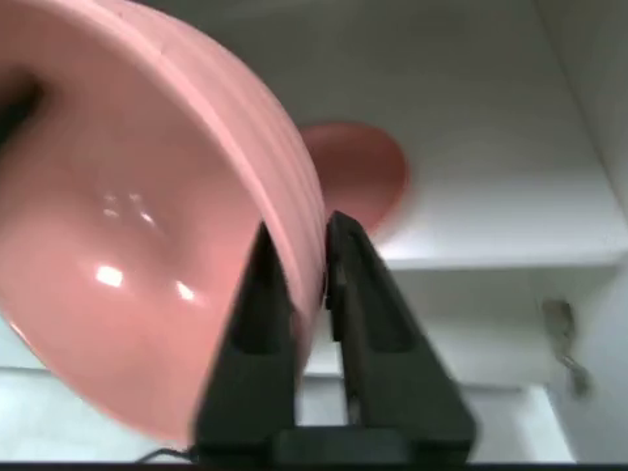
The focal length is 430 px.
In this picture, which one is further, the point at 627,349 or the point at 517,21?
the point at 517,21

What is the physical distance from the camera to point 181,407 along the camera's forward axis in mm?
150

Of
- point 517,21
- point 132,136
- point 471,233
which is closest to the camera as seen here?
point 132,136

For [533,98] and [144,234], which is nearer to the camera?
[144,234]

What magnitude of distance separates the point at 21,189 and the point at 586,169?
15.78 inches

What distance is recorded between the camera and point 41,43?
11.8 cm

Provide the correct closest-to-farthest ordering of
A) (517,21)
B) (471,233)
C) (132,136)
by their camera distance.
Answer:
(132,136)
(471,233)
(517,21)

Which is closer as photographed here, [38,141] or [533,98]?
[38,141]

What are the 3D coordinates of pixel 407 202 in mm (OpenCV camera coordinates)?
(83, -30, 392)

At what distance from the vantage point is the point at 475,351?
582mm

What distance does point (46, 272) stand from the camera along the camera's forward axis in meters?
0.158

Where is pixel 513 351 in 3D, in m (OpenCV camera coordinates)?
(0.256, 0.150, 0.570)

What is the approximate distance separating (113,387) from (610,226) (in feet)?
1.164

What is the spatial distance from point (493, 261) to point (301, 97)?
30.3 centimetres

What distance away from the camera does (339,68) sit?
1.774 ft

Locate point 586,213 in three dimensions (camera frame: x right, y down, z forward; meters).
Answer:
(0.211, -0.017, 0.347)

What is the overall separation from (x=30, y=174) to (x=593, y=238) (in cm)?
36.6

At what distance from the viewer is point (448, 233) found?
1.203 feet

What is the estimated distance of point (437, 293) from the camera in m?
0.632

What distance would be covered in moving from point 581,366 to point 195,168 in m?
0.486

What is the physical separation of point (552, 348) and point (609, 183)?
0.899 ft

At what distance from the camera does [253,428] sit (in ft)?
0.211

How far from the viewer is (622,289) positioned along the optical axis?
37.4 cm
